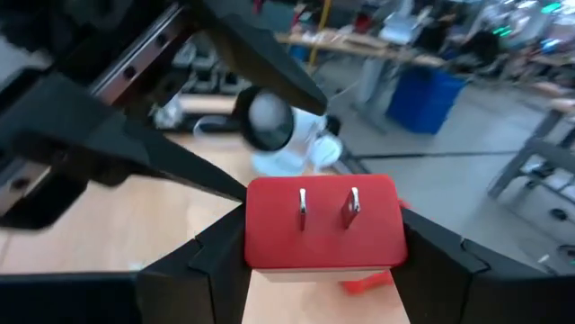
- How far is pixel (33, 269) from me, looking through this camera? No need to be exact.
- Roughly 305 millimeters
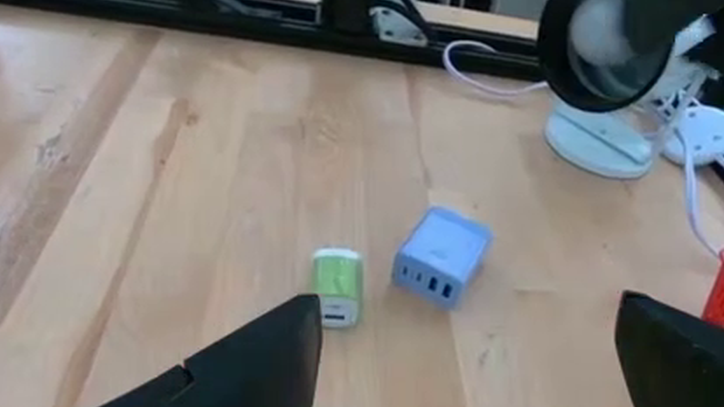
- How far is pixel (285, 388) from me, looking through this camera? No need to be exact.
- Roughly 85 millimeters
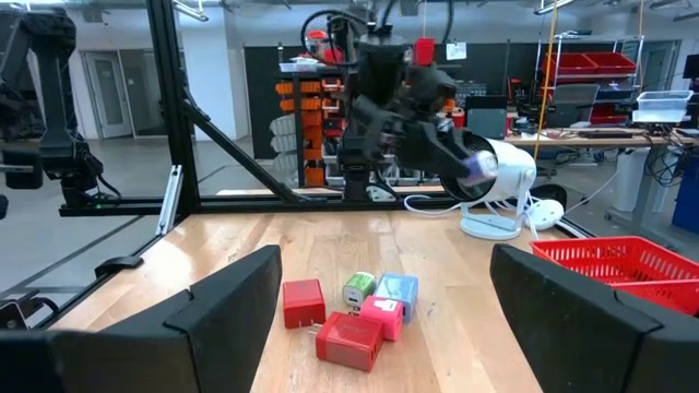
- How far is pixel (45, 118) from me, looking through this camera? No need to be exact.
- Roughly 657 millimeters
